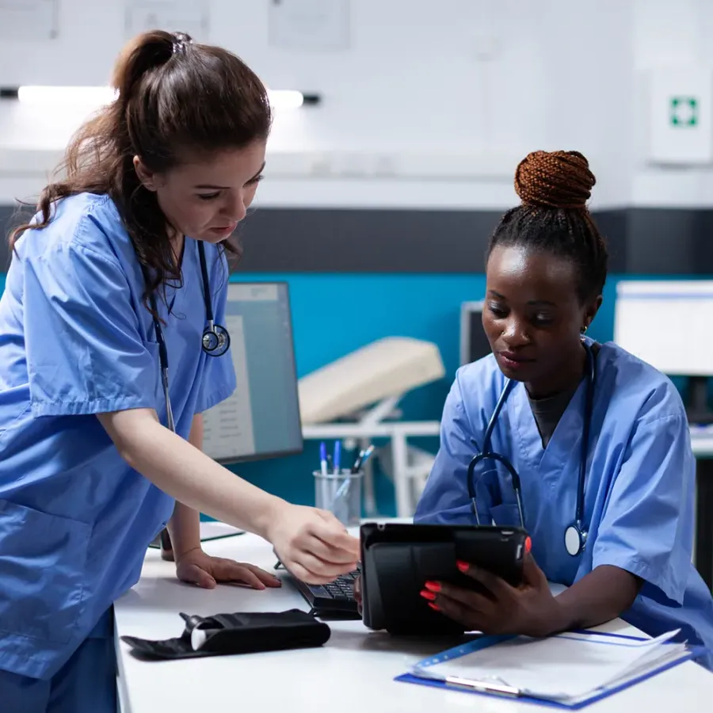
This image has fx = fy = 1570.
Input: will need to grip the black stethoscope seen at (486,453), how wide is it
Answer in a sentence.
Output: The span of the black stethoscope seen at (486,453) from edge to edge is 0.15 m.
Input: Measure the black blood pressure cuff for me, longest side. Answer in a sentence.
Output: Judging from the image, the black blood pressure cuff is about 0.24 m long.
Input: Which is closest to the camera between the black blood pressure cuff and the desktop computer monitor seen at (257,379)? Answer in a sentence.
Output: Of the black blood pressure cuff and the desktop computer monitor seen at (257,379), the lower depth value goes to the black blood pressure cuff.
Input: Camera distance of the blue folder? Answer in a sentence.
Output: The photo places the blue folder at a depth of 1.72 m.
